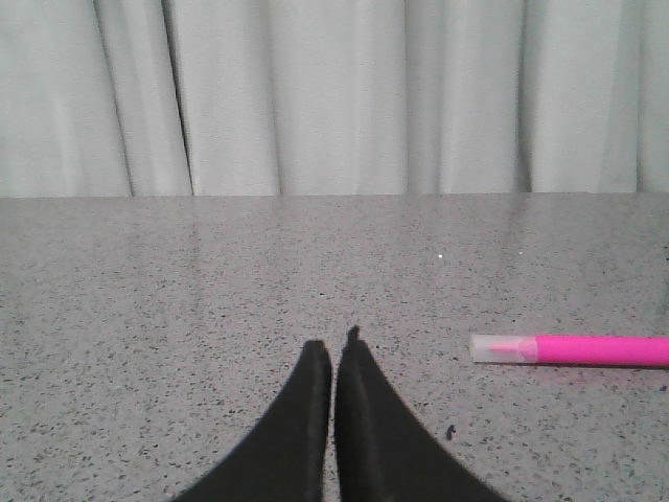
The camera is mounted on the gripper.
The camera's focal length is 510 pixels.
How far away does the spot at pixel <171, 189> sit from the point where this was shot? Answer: 62.9cm
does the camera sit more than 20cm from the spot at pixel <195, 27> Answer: Yes
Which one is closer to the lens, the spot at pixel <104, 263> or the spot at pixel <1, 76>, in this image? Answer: The spot at pixel <104, 263>
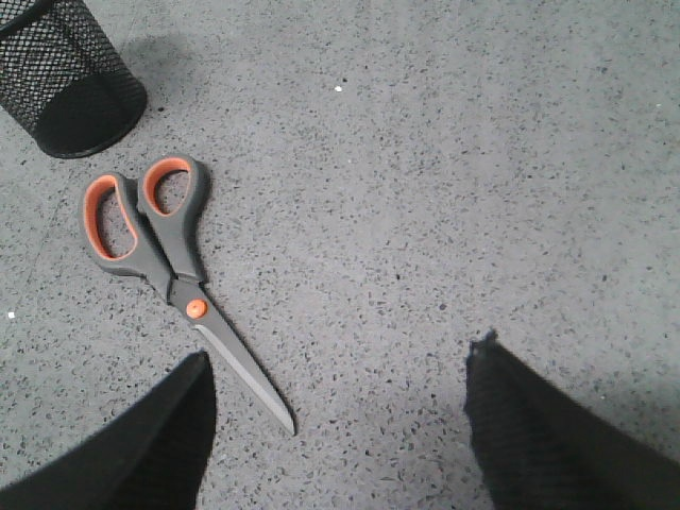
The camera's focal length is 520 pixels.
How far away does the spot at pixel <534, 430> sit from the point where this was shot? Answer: 8.2cm
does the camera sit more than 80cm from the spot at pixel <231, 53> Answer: No
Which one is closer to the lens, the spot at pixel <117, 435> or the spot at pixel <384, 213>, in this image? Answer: The spot at pixel <117, 435>
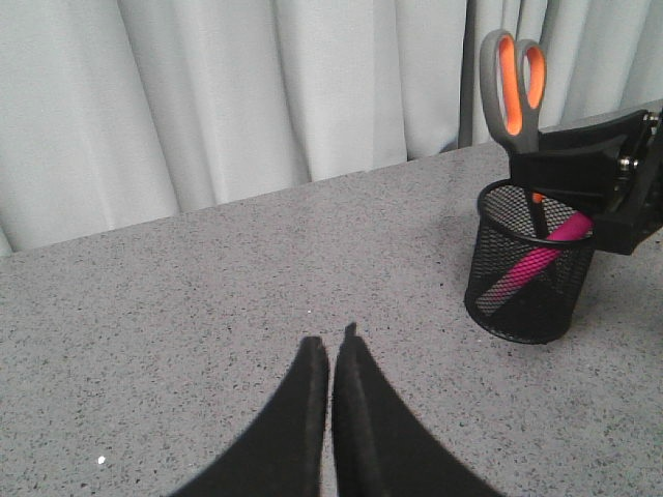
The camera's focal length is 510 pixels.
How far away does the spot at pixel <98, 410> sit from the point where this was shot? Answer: 34.3cm
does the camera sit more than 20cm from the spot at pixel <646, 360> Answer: Yes
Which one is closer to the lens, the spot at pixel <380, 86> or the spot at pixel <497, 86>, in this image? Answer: The spot at pixel <497, 86>
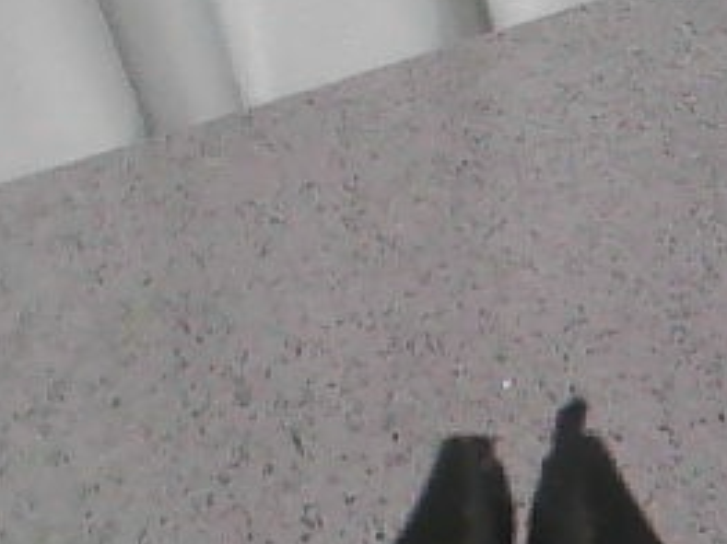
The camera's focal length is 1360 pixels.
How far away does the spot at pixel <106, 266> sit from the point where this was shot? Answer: 49.6cm
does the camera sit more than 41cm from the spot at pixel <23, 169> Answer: Yes
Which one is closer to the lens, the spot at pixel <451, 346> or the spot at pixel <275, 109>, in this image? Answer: The spot at pixel <451, 346>
